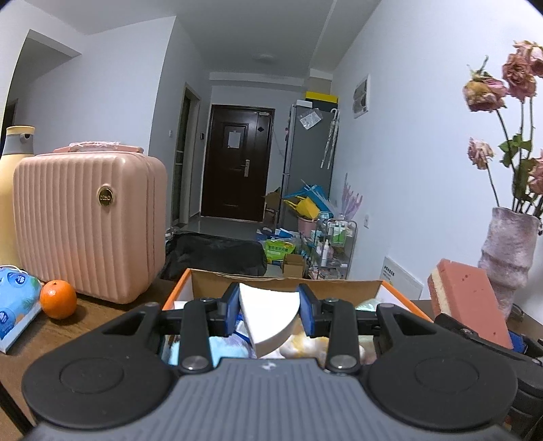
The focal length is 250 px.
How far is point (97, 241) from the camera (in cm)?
30.7
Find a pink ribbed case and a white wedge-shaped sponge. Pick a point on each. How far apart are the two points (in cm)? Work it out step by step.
Pink ribbed case: at (88, 224), depth ≈ 30.0 cm
White wedge-shaped sponge: at (272, 315), depth ≈ 12.3 cm
Gap across the image ≈ 26.8 cm
Depth gap = 30.0 − 12.3 = 17.7 cm
Distance = √(gap across the image² + depth gap²) = √(26.8² + 17.7²) = 32.1 cm
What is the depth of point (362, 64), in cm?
188.4
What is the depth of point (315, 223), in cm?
234.6
